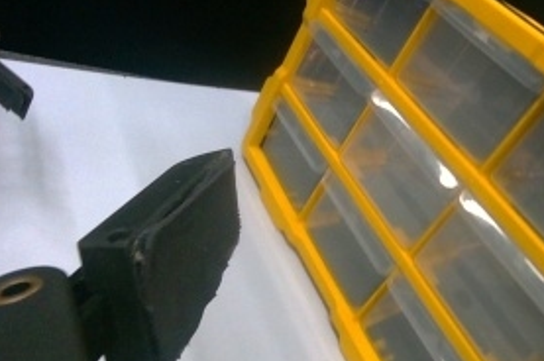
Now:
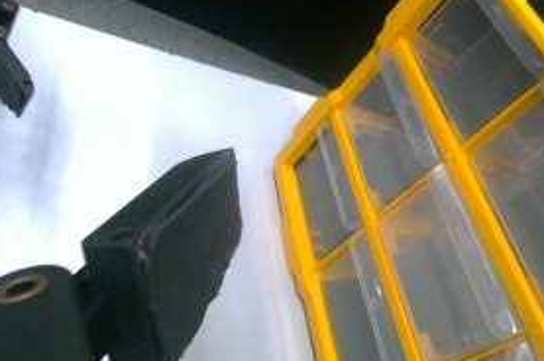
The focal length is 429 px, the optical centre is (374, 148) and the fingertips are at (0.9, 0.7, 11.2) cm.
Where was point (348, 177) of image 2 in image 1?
[307, 131]
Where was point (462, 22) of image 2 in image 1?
out of view
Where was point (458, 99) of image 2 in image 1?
[379, 42]
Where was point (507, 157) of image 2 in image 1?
[431, 77]
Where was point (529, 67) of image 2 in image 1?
out of view
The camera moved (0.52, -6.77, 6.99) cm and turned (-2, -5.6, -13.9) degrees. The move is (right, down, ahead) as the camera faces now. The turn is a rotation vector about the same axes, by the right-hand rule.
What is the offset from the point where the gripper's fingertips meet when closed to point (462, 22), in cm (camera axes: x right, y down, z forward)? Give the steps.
Same point in image 1: out of view, so can't triangulate
Depth by eye ≈ 32.3 cm
Right of the camera = (x − centre x) × depth ÷ focal length = (462 − 374) × 32.3 ÷ 429 = 6.6 cm
Down from the camera = (y − centre y) × depth ÷ focal length = (22 − 148) × 32.3 ÷ 429 = -9.5 cm
Offset = (right, down, depth) − fingertips = (6.6, -9.5, 32.3) − (0.9, 0.7, 11.2) = (5.7, -10.2, 21.1) cm
Would closing now pinch that exact spot? no
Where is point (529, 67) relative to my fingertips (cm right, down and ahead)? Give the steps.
Same point in image 1: out of view, so can't triangulate
Depth by eye ≈ 25.9 cm
Right of the camera = (x − centre x) × depth ÷ focal length = (529 − 374) × 25.9 ÷ 429 = 9.4 cm
Down from the camera = (y − centre y) × depth ÷ focal length = (67 − 148) × 25.9 ÷ 429 = -4.9 cm
Offset = (right, down, depth) − fingertips = (9.4, -4.9, 25.9) − (0.9, 0.7, 11.2) = (8.5, -5.6, 14.7) cm
Would closing now pinch that exact spot? no
